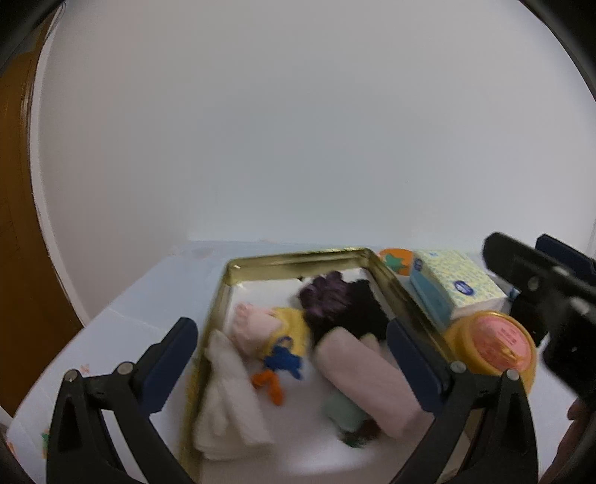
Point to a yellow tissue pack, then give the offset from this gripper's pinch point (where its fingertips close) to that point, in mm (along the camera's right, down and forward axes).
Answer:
[455, 287], offset (177, 4, 70)

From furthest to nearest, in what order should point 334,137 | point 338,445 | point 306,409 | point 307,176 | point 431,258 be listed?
point 307,176, point 334,137, point 431,258, point 306,409, point 338,445

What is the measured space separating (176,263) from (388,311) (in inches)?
14.59

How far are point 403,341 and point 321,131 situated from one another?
32.6 cm

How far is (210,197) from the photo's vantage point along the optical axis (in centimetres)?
40.9

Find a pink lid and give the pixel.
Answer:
(492, 343)

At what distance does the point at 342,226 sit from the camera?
1.273ft

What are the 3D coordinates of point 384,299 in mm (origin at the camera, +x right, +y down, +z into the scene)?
(102, 52, 234)

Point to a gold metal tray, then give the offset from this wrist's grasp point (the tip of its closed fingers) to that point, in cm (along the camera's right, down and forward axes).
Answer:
[294, 257], offset (0.2, -2.8, 15.6)

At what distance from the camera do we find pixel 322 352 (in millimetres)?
169

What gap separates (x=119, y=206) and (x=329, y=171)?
521mm

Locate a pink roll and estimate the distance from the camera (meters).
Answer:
(369, 376), 0.139 meters

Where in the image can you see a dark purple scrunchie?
(328, 294)

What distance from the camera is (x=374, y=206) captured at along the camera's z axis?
35.9 cm

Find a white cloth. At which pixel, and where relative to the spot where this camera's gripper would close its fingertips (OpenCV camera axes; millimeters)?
(227, 402), offset (-43, 66, -7)

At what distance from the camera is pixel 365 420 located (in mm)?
122

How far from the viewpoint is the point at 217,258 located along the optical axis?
15.79 inches

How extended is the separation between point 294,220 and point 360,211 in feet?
0.38

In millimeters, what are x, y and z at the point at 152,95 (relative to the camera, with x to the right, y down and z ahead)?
(-283, -317, 311)

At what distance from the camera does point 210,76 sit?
290 millimetres

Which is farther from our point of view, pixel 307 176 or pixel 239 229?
pixel 239 229

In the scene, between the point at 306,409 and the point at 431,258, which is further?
the point at 431,258

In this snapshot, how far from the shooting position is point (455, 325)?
17.1 cm
